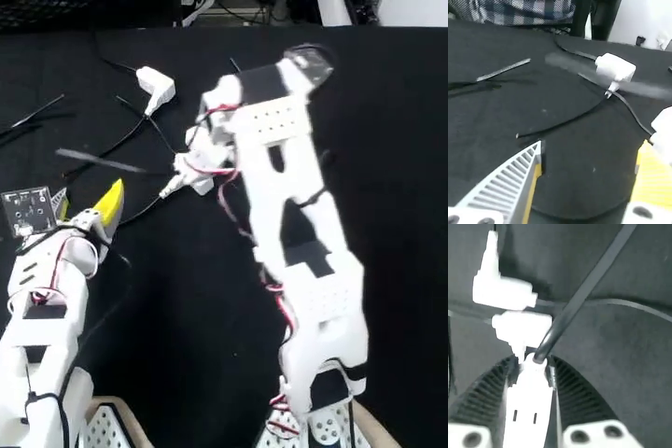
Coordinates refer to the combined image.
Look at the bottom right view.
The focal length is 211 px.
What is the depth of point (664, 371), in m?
0.20
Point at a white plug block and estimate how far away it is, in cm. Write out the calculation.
Pixel: (521, 324)
Edge pixels: (505, 341), (537, 312)
Span in pixels = √((537 − 505)² + (341 − 312)²) = 43 px
Actual span ≈ 4.3 cm
Depth = focal length × actual span ÷ span in pixels = 211 × 4.3 ÷ 43 = 21.1 cm
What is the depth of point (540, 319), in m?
0.20
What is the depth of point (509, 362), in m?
0.12
